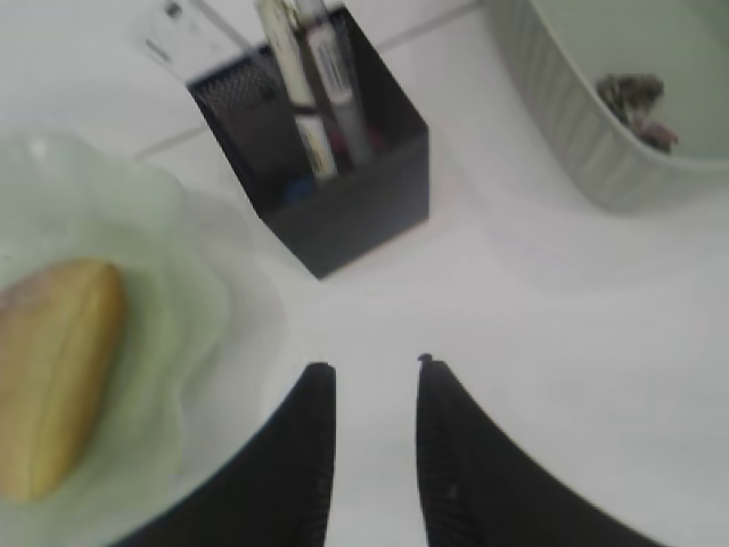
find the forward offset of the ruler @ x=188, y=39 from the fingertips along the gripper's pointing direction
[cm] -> Around 12.1cm
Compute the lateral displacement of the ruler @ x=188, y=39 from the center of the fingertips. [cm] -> 6.8cm to the left
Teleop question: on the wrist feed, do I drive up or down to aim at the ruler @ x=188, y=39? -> Up
